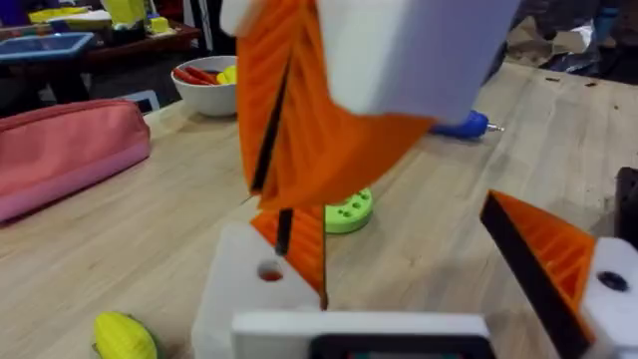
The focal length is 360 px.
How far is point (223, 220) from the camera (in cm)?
42.7
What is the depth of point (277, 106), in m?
0.131
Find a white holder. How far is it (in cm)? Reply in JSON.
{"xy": [249, 289], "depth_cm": 11.6}
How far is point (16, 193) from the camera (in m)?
0.425
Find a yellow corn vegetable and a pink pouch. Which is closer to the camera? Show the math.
Yellow corn vegetable: pixel (126, 337), depth ≈ 27.7 cm
Pink pouch: pixel (60, 150), depth ≈ 45.6 cm
Compare the depths: 27.7 < 45.6
Closer to the camera: yellow corn vegetable
